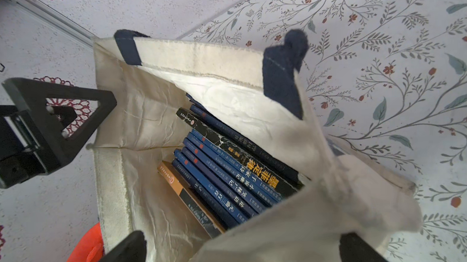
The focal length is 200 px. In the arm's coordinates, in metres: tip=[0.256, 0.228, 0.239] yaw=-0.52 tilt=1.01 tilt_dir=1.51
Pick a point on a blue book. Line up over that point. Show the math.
Blue book: pixel (239, 188)
Spot straight below the gripper: (343, 229)
Gap right in the image ≈ -0.077 m
Gap up in the image ≈ 0.039 m
Image right, in the arm's axes = (cos(yaw), sin(yaw)) = (cos(-0.52), sin(-0.52)) = (0.868, -0.497)
Image up, in the arm's axes = (-sin(yaw), cos(yaw)) = (0.497, 0.868)
Move = gap right × image right + gap up × image up = -0.077 × (0.868, -0.497) + 0.039 × (0.497, 0.868) = (-0.047, 0.072) m
New position = tip + move = (0.256, 0.228) + (-0.047, 0.072) = (0.209, 0.300) m
Distance to move = √((-0.047)² + 0.072²) = 0.086 m
Lined up already (within 0.02 m)? 0.086 ≥ 0.02, so no
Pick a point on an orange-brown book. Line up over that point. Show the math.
Orange-brown book: pixel (205, 217)
Spot straight below the gripper: (343, 229)
Gap right in the image ≈ -0.122 m
Gap up in the image ≈ 0.012 m
Image right, in the arm's axes = (cos(yaw), sin(yaw)) = (cos(-0.52), sin(-0.52)) = (0.868, -0.497)
Image up, in the arm's axes = (-sin(yaw), cos(yaw)) = (0.497, 0.868)
Move = gap right × image right + gap up × image up = -0.122 × (0.868, -0.497) + 0.012 × (0.497, 0.868) = (-0.100, 0.071) m
New position = tip + move = (0.256, 0.228) + (-0.100, 0.071) = (0.156, 0.299) m
Distance to move = √((-0.100)² + 0.071²) = 0.123 m
Lined up already (within 0.02 m)? 0.123 ≥ 0.02, so no
